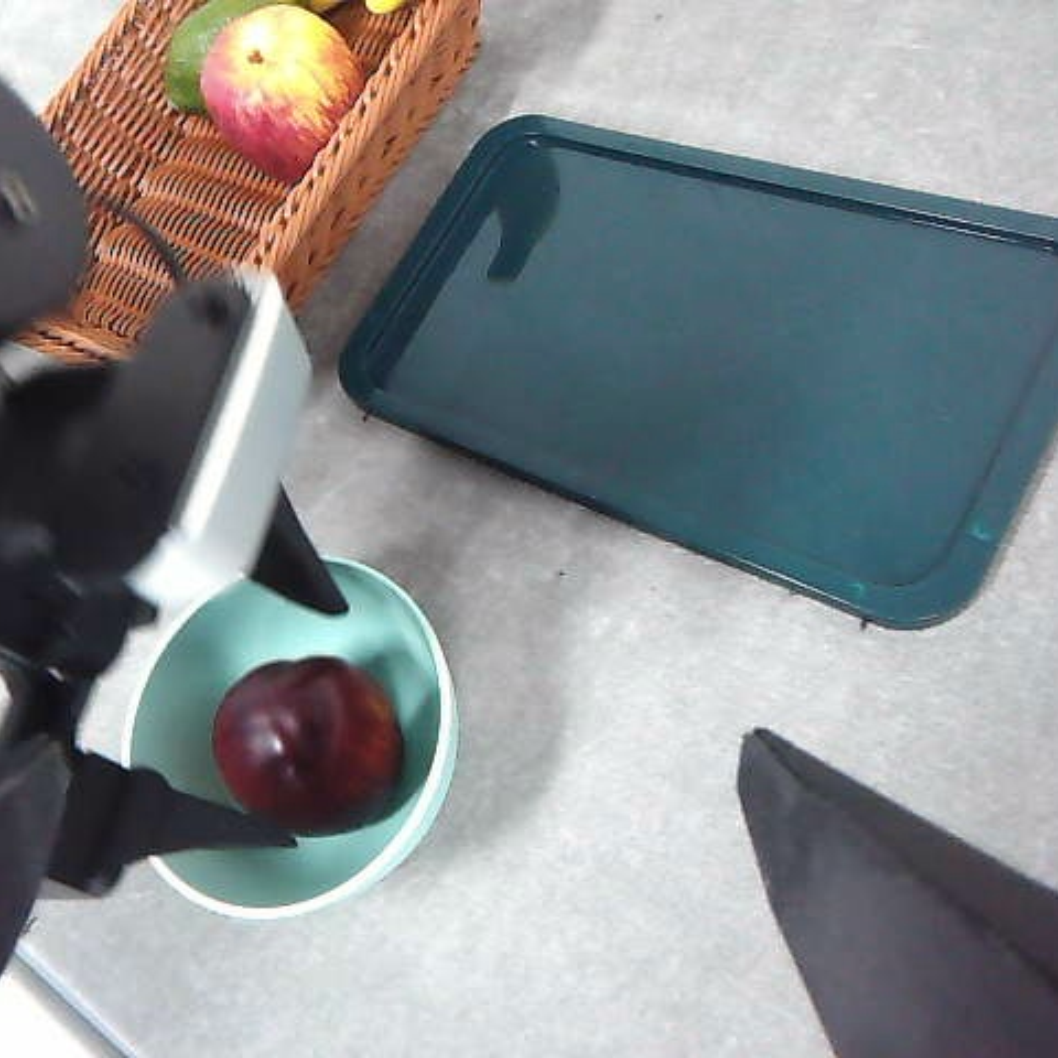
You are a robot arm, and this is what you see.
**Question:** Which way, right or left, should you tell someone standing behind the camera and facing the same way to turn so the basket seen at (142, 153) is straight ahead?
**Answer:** left

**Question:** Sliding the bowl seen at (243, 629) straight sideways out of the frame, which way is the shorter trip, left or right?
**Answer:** left

